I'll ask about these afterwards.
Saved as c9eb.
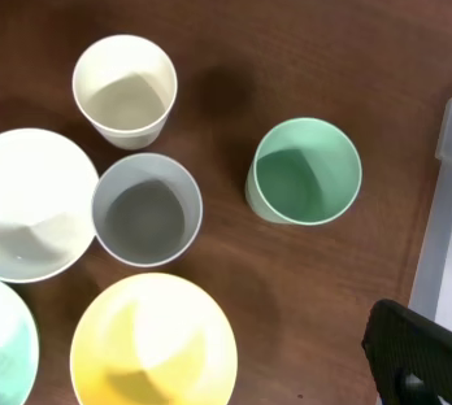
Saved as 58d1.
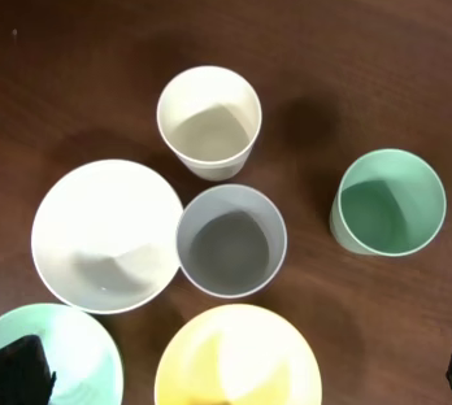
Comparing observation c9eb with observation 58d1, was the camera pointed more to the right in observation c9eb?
yes
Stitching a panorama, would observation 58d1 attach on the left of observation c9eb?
yes
